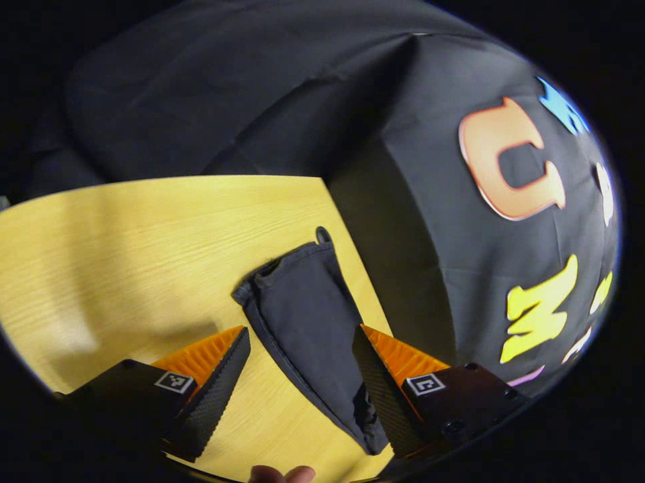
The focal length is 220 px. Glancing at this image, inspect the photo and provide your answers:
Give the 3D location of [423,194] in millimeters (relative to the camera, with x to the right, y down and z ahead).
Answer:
(212, -112, 404)

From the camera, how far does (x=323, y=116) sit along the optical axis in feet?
1.417

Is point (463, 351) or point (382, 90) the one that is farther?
point (463, 351)

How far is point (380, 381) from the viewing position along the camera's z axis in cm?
8.4

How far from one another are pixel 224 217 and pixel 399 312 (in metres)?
0.490

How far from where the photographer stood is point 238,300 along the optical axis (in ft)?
0.683

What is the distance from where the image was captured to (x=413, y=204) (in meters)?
0.419

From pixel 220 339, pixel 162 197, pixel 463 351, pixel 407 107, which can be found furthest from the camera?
pixel 463 351

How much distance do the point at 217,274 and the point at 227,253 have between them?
3.2 centimetres

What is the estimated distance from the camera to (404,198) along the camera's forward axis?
423 millimetres

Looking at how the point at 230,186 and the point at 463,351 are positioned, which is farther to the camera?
the point at 463,351

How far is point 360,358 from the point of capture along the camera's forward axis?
12.3cm

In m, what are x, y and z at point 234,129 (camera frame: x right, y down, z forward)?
(-0.216, -0.324, 0.438)

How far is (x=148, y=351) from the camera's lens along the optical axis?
0.361 feet

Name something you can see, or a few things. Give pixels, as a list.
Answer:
- dark jeans [310,322]
- wooden table [115,248]

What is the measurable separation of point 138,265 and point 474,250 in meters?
0.560

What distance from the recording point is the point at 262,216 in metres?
0.299

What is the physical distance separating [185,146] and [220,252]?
0.436 meters
